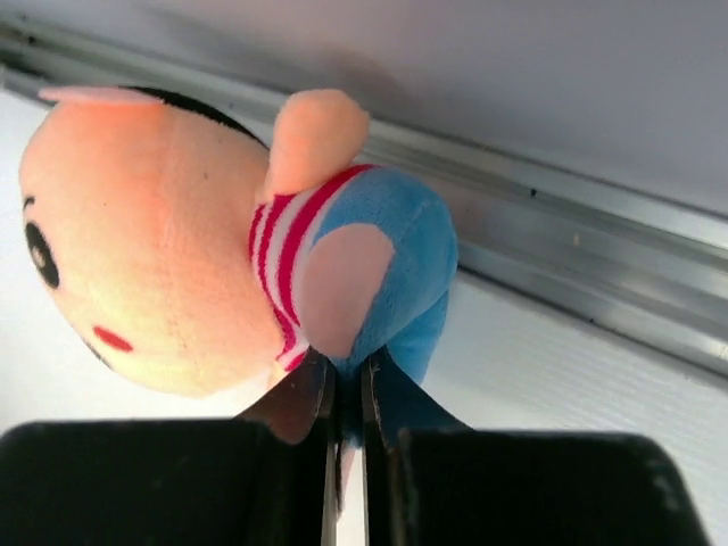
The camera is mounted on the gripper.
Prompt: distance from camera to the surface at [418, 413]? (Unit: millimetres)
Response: about 80 mm

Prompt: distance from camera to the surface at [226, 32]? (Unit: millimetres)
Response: about 225 mm

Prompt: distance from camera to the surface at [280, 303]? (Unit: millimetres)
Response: about 123 mm

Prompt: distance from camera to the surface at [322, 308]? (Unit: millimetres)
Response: about 107 mm

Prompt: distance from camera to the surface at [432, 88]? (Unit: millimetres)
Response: about 179 mm

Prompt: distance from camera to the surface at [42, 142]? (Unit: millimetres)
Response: about 134 mm

